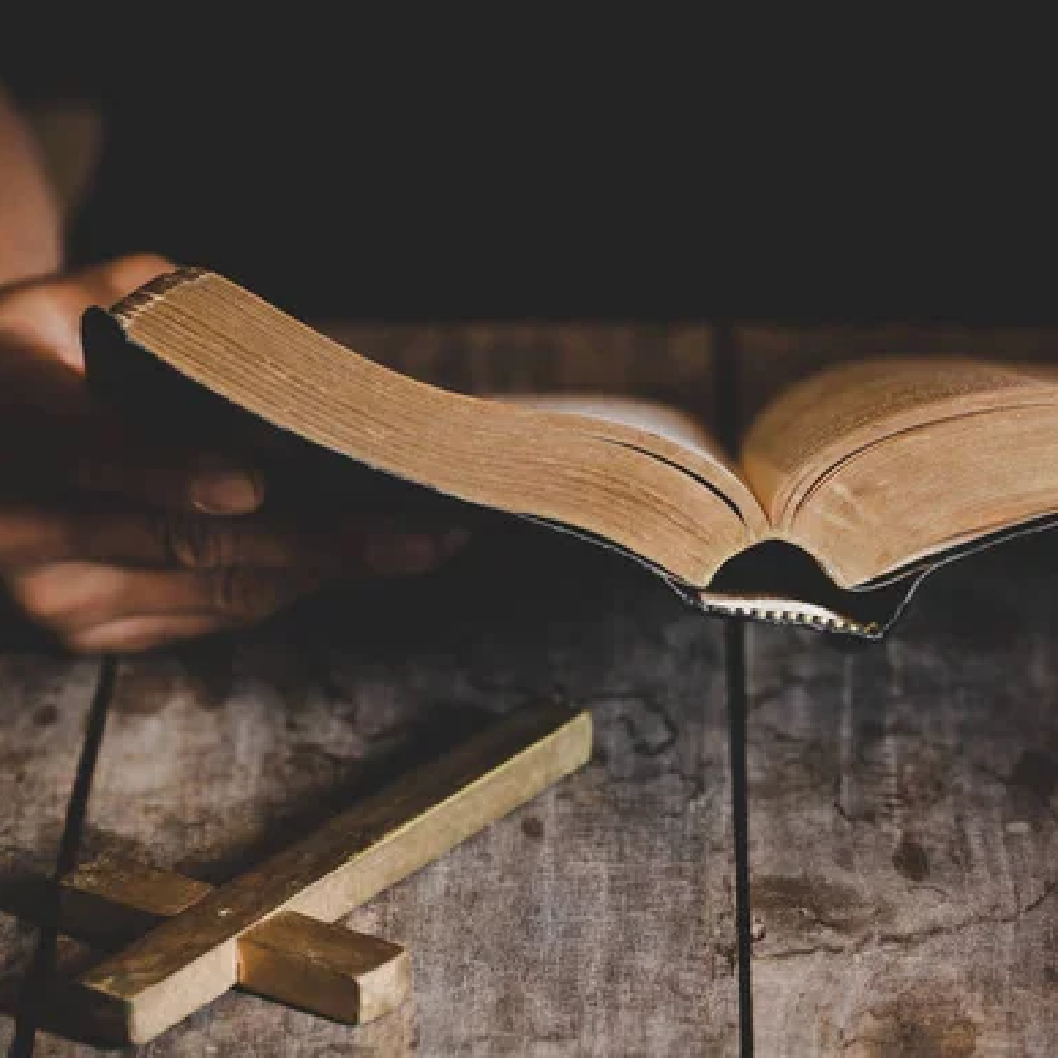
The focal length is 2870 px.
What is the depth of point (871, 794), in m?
0.64
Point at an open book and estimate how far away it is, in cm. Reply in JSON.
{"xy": [794, 464], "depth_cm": 60.1}
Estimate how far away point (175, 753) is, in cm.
63.9
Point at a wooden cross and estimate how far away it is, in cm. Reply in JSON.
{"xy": [304, 895], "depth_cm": 57.2}
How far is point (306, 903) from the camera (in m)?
0.57
